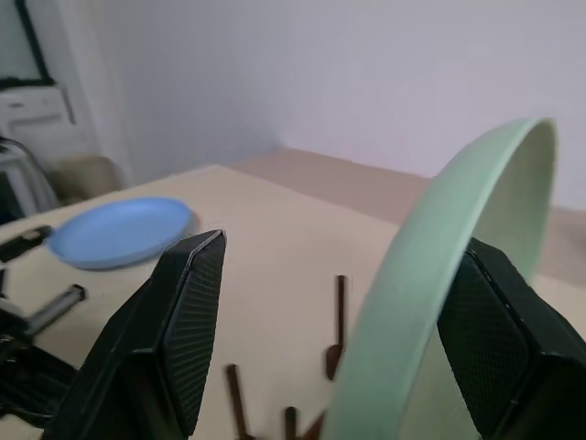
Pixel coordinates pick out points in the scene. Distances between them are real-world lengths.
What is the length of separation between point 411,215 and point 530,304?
30mm

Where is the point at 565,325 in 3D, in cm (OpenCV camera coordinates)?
(4.9, 1.9, 6.3)

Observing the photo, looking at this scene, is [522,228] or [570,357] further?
[522,228]

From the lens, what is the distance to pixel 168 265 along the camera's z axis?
0.245ft

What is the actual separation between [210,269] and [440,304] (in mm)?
51

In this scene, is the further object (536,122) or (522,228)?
(522,228)

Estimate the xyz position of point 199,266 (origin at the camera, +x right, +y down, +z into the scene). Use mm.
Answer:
(-19, 10, 77)

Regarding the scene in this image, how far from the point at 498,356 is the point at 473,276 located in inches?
0.61

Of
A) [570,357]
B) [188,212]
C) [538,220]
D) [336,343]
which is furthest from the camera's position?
[188,212]

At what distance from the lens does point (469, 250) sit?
7.8 cm

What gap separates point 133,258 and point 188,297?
1.375 ft

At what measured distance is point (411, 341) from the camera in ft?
0.223

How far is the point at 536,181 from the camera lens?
16.0 centimetres

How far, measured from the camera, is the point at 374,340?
0.071 metres

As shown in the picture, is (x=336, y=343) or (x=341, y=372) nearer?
(x=341, y=372)

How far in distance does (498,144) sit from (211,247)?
0.074 m

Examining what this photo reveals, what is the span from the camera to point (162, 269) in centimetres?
7.4

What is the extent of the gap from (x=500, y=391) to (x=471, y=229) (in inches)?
1.20

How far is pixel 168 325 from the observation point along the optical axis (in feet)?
0.202

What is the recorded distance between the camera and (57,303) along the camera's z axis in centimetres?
22.7

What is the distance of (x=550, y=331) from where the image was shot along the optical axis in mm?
61

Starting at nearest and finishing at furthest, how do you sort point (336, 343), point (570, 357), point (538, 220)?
1. point (570, 357)
2. point (538, 220)
3. point (336, 343)

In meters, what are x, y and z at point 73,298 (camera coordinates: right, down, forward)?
(-0.142, 0.052, 0.237)
